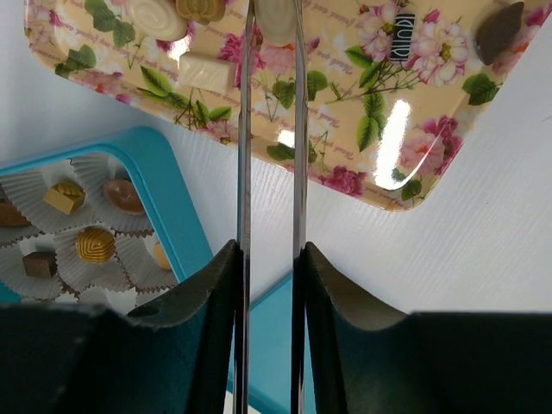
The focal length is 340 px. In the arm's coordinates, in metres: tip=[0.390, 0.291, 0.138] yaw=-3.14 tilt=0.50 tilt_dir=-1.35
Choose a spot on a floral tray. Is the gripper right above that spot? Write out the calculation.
Floral tray: at (390, 122)
Spot straight below the gripper: (291, 172)
Offset right in the picture ≈ 0.067 m
Offset up in the picture ≈ 0.040 m
Picture right, in the arm's axes = (cos(yaw), sin(yaw)) = (cos(-3.14), sin(-3.14)) = (-1.000, -0.002)
Picture up, in the arm's axes = (-sin(yaw), cos(yaw)) = (0.002, -1.000)
Move = offset right * picture right + offset up * picture up = 0.067 * (-1.000, -0.002) + 0.040 * (0.002, -1.000) = (-0.067, -0.040) m
Target = tip + move = (0.390, 0.291) + (-0.067, -0.040) = (0.323, 0.251) m
Distance to move = sqrt((-0.067)^2 + (-0.040)^2) = 0.078 m
Lined up (within 0.02 m)? 0.078 >= 0.02, so no
